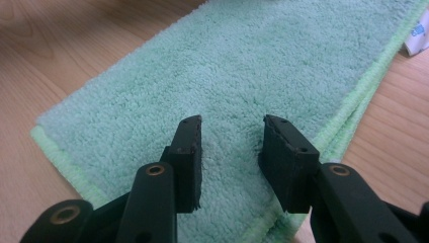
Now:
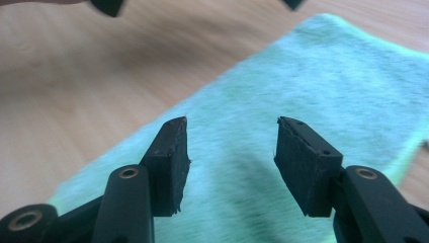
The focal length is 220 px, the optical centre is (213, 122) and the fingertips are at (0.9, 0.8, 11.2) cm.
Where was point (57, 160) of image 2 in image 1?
[41, 101]
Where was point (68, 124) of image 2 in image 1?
[49, 69]
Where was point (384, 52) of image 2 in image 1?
out of view
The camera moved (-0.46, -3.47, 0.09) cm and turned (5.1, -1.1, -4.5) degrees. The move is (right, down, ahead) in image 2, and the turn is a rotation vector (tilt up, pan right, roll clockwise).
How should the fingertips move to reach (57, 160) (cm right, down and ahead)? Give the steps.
In image 1: (41, 101)
Lens distortion: small
Corrected for the turn = (41, 101) rotated by (-5.1, 1.1, 4.5) degrees = (50, 108)
Parallax in y = 108 − 160 = -52 px
Pixels from centre = 108 − 122 = -14 px
Depth = (focal length × move down − pixels from centre × move ahead) ÷ parallax = (220 × (-3.47) − (-14) × 0.09) ÷ (-52) = (-763.4 − (-1.26)) ÷ (-52) = -762.14 ÷ (-52) = 14.7 cm
Right of the camera ≈ -10.6 cm
Down from the camera ≈ 2.6 cm
Offset = (right, down, depth) − fingertips = (-10.6, 2.6, 14.7) − (0.9, 0.8, 11.2) = (-11.5, 1.8, 3.5) cm
Is that point where the fingertips would close? no
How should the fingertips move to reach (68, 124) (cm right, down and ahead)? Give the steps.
In image 1: (49, 69)
Lens distortion: small
Corrected for the turn = (49, 69) rotated by (-5.1, 1.1, 4.5) degrees = (62, 78)
Parallax in y = 78 − 124 = -46 px
Pixels from centre = 78 − 122 = -44 px
Depth = (focal length × move down − pixels from centre × move ahead) ÷ parallax = (220 × (-3.47) − (-44) × 0.09) ÷ (-46) = (-763.4 − (-3.96)) ÷ (-46) = -759.44 ÷ (-46) = 16.5 cm
Right of the camera = (x − centre x) × depth ÷ focal length = (68 − 213) × 16.5 ÷ 220 = -10.9 cm
Down from the camera = (y − centre y) × depth ÷ focal length = (124 − 122) × 16.5 ÷ 220 = 0.1 cm
Offset = (right, down, depth) − fingertips = (-10.9, 0.1, 16.5) − (0.9, 0.8, 11.2) = (-11.8, -0.7, 5.3) cm
Is that point where the fingertips would close? no
